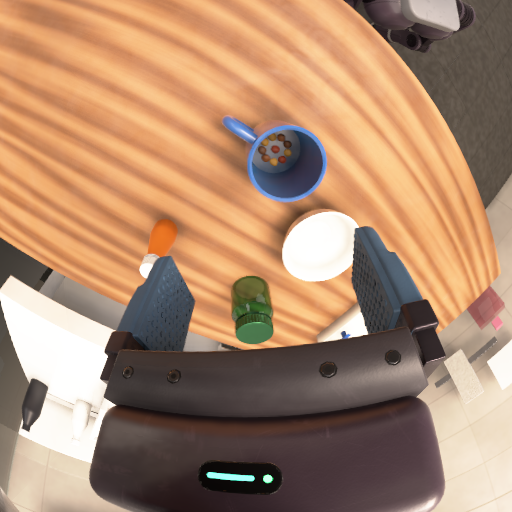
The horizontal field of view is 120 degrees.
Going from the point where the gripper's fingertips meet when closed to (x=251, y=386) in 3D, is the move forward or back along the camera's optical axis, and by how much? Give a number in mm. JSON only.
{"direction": "back", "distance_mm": 74}

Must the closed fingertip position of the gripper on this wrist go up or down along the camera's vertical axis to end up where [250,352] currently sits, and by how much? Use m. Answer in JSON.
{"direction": "down", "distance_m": 0.020}

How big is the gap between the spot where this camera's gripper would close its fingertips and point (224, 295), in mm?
307

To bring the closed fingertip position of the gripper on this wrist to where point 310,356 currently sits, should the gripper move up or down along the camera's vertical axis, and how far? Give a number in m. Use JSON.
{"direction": "down", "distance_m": 0.020}

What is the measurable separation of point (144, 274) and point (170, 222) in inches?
3.62

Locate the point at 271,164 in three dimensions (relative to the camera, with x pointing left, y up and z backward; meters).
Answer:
(-0.019, 0.112, -0.285)

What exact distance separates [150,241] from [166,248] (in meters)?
0.023

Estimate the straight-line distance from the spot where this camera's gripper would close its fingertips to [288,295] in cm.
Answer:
32.0

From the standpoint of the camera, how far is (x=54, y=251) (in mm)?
334

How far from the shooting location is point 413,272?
1.456ft

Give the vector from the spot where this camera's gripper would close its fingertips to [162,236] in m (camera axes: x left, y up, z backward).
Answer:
(0.124, 0.032, -0.165)

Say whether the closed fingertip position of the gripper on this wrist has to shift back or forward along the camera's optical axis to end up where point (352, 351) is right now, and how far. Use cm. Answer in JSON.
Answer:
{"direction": "back", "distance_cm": 7.3}

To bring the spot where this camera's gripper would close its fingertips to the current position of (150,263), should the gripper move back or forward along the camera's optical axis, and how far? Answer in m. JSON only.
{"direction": "forward", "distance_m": 0.123}

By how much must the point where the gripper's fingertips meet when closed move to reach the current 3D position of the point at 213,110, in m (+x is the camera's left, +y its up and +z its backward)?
(0.055, 0.177, -0.118)

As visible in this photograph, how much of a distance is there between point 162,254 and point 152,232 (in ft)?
0.138

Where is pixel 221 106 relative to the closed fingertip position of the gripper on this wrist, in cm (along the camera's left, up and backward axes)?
(4.5, 18.1, -11.6)

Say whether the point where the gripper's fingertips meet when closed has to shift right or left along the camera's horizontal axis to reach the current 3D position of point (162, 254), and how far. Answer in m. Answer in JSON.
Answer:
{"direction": "left", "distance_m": 0.119}

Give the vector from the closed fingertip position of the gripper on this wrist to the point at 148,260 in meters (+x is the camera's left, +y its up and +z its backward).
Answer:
(0.126, 0.002, -0.127)

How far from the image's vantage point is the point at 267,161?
0.929 ft

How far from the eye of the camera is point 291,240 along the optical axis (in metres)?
0.352
